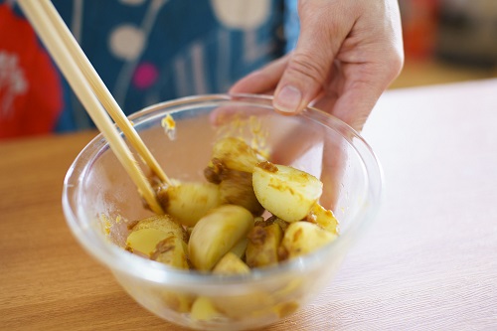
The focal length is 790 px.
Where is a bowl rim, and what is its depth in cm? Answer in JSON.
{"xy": [196, 278], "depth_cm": 43.2}
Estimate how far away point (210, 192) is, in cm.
54.9
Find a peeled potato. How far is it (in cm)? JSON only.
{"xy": [285, 190], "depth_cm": 50.9}
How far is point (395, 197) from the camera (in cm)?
62.9
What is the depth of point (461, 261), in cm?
55.8
